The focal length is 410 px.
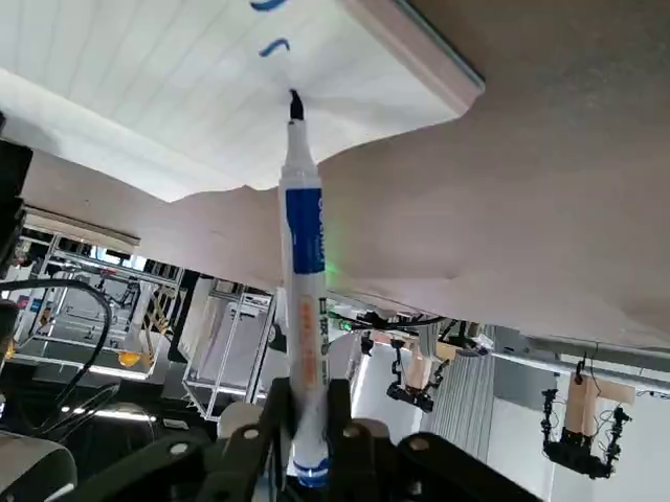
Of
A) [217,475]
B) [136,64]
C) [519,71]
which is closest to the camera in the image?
[217,475]

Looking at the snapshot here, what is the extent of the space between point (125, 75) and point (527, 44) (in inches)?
4.94

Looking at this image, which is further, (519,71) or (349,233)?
(349,233)

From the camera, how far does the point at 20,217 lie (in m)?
0.311

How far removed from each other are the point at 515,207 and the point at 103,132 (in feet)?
0.683

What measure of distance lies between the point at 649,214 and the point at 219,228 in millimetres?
381

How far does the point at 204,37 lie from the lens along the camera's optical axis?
107mm

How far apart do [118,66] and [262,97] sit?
4.9 cm

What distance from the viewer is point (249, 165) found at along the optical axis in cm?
19.3

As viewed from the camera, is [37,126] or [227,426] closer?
[37,126]

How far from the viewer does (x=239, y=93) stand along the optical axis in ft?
0.431

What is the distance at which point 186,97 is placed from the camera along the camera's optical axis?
0.467ft

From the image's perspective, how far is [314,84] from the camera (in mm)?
117

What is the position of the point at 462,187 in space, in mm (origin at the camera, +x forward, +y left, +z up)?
(188, -58, 30)

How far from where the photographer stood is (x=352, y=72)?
0.109 metres

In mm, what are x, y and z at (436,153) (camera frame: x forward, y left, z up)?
(163, -40, 40)

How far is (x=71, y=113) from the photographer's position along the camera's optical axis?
0.615ft
